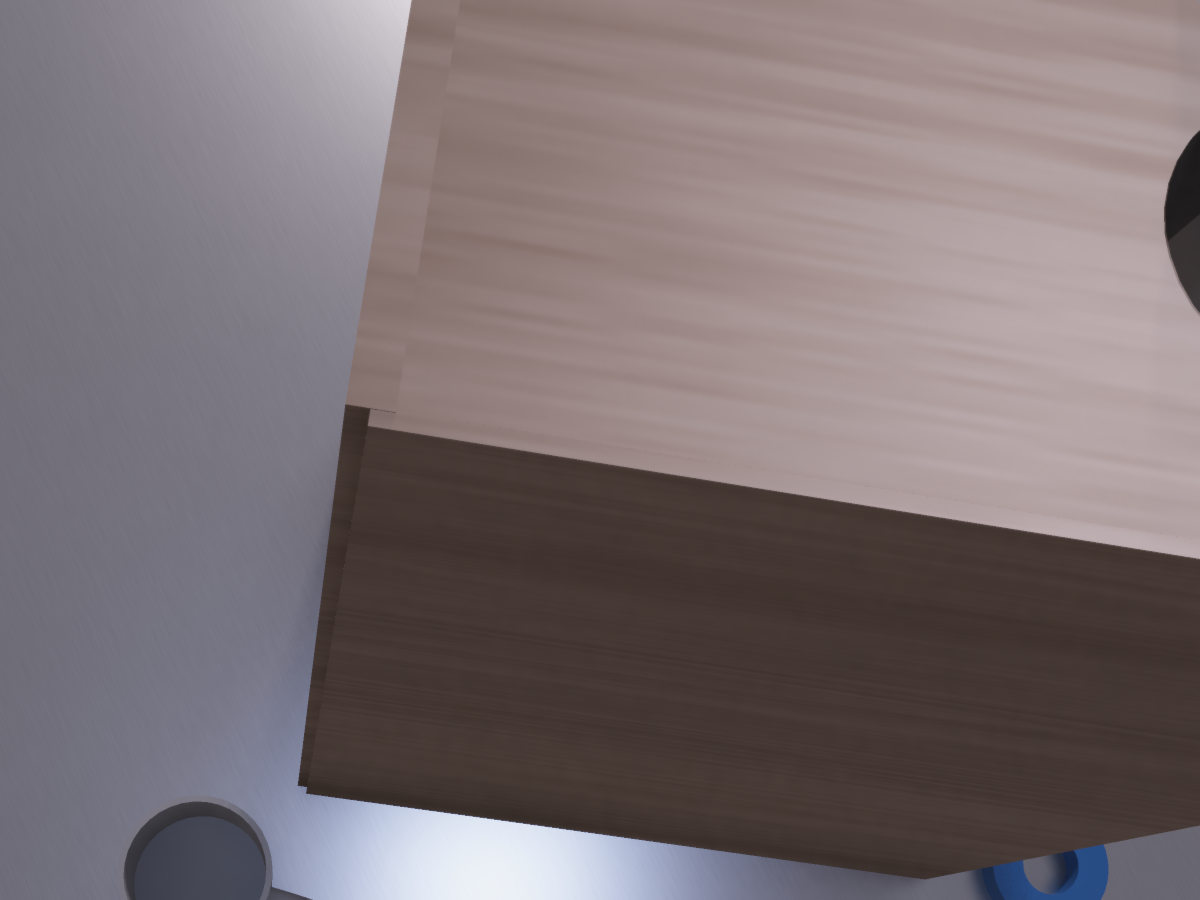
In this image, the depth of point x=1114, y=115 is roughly 44.7 cm.
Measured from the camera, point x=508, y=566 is 50.8 cm away.
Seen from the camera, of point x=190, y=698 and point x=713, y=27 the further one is point x=190, y=698.
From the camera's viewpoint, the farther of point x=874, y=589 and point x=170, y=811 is point x=170, y=811.
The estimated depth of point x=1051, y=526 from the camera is 41.9 cm.
